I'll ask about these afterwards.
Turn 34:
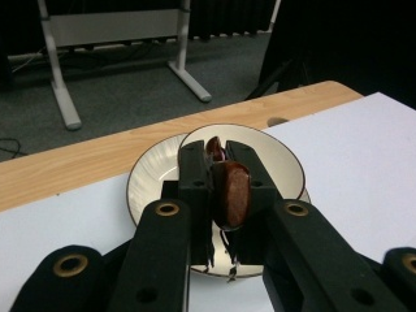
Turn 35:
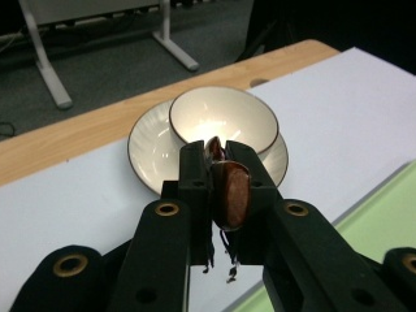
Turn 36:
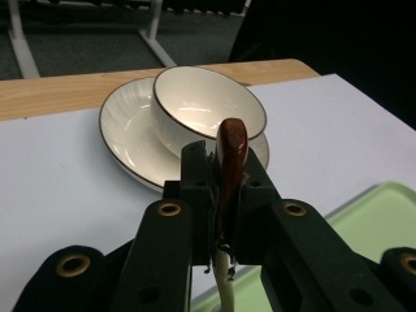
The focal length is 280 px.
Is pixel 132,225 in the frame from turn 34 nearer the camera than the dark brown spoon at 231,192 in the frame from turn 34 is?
No.

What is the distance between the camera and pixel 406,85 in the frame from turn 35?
About 524 millimeters.

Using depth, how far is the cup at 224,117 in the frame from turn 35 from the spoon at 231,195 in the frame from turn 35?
About 261 millimeters.

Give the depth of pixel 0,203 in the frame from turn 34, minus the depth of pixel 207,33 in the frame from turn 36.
-1916 millimeters.

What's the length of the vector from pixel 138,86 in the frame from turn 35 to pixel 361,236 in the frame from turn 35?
About 1390 millimeters.

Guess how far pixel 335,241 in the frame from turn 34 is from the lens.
About 62 millimeters.

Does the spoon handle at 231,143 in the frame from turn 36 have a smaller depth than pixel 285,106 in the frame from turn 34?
Yes.

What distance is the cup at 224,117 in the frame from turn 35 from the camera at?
About 334 millimeters.

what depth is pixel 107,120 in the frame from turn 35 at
About 405 millimeters.

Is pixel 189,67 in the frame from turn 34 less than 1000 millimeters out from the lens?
No.

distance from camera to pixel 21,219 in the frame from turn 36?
About 207 millimeters.

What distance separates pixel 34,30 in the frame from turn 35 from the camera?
About 1333 millimeters.

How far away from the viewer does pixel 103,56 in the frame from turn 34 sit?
About 1917 millimeters.

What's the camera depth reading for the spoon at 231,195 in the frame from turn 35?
About 79 millimeters.

